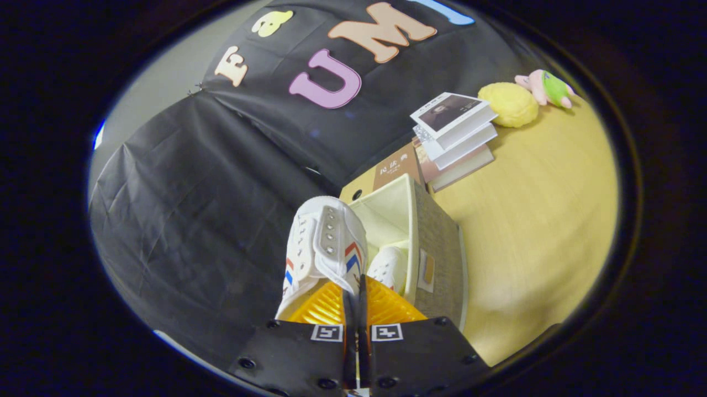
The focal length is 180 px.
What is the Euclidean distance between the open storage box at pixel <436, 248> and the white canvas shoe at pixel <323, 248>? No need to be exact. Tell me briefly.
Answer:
Close to 0.13 metres.
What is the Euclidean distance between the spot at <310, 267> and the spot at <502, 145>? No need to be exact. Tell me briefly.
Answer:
Close to 0.47 metres.
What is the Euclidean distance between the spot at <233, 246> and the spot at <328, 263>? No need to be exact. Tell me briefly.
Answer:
Close to 0.72 metres.
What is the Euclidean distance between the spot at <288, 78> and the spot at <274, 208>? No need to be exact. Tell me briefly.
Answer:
Close to 0.81 metres.
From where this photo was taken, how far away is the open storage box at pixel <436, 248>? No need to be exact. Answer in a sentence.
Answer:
It's about 0.18 metres away.
